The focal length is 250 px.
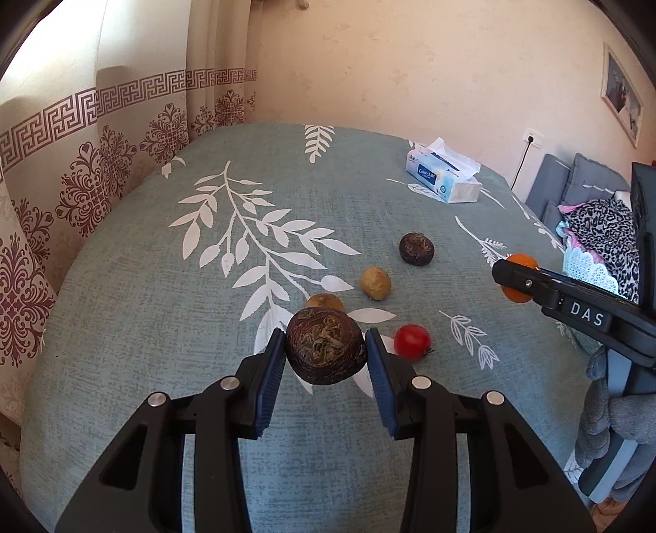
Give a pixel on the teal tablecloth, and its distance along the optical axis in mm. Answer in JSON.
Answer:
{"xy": [164, 287], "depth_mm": 189}

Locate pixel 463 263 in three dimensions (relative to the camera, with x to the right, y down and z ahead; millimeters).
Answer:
(166, -9, 273)

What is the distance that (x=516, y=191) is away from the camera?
1216 millimetres

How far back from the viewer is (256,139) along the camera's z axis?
0.440 m

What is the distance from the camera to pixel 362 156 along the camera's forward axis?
0.443 meters

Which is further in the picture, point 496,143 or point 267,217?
point 496,143

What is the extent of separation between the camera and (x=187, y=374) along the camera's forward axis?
0.477ft

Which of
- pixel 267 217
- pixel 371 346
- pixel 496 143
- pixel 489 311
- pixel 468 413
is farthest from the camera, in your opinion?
pixel 496 143

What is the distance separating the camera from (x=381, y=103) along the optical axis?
0.936 meters

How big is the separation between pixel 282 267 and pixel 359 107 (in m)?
1.037

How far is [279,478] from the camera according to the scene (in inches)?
4.27

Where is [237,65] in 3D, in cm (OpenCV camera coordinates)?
(-25.7, -59.7, 52.1)

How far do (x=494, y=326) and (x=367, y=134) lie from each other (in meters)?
0.466

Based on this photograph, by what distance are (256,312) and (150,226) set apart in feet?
0.556

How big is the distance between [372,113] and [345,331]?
3.771ft

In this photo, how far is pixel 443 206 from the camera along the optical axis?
0.361 metres

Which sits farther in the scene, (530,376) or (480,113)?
(480,113)

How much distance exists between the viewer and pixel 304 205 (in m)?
0.305

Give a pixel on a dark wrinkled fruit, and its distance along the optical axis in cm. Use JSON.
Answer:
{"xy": [326, 347], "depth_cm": 10.7}

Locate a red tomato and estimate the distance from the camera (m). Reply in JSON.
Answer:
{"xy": [412, 341], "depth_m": 0.171}
